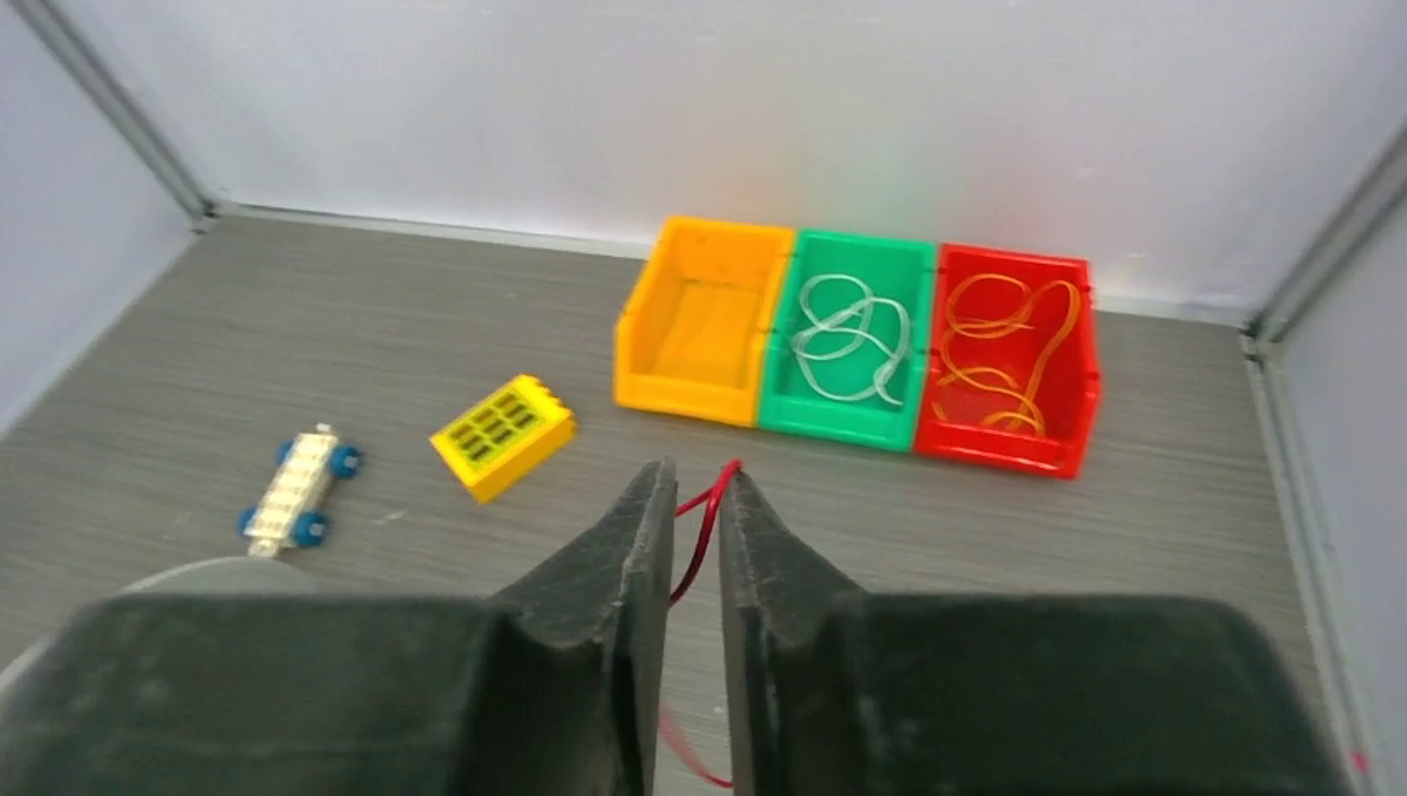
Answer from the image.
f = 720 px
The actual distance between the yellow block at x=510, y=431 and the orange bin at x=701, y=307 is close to 21.9 centimeters.
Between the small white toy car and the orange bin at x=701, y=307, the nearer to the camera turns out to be the small white toy car.
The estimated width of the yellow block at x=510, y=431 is 9.9 centimeters.
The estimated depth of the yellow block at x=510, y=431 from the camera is 58.7 centimeters.
